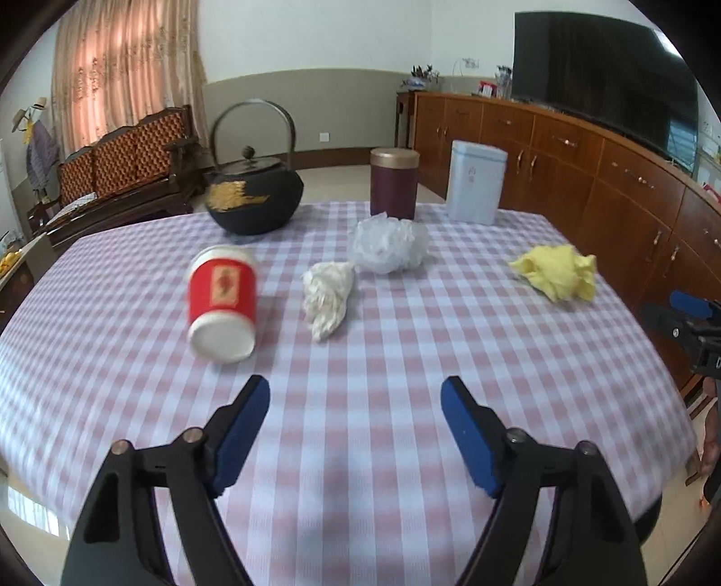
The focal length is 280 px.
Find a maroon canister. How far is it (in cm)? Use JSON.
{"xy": [394, 183], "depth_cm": 34.9}
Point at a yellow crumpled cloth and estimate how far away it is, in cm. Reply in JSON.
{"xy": [557, 271], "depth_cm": 22.6}
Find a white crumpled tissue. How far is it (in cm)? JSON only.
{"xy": [328, 298], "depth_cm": 21.8}
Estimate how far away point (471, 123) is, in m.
1.215
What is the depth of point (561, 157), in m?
0.767
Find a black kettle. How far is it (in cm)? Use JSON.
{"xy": [255, 199], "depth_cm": 31.0}
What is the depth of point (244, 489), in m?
0.130
